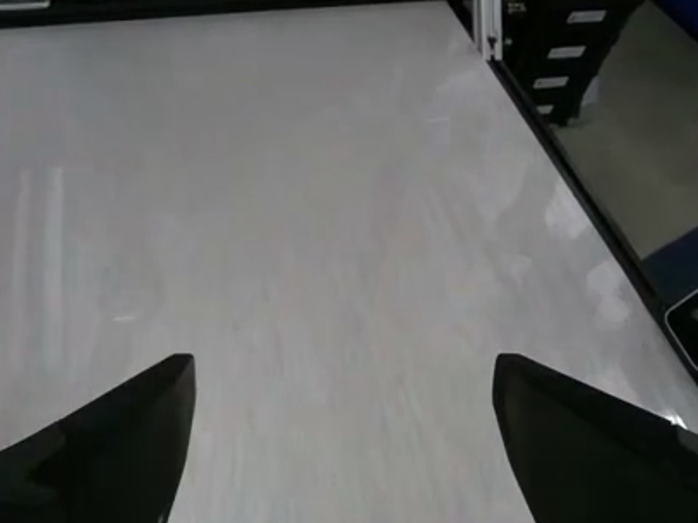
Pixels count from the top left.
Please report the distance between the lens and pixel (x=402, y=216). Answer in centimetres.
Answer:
41.7 cm
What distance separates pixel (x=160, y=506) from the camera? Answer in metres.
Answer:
0.083 m
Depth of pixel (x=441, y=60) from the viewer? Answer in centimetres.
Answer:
54.1 cm
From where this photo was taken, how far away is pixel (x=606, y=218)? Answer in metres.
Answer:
0.446 m
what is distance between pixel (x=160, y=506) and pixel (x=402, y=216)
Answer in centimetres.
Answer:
34.9 cm
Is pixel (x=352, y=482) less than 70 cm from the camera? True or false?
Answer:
True
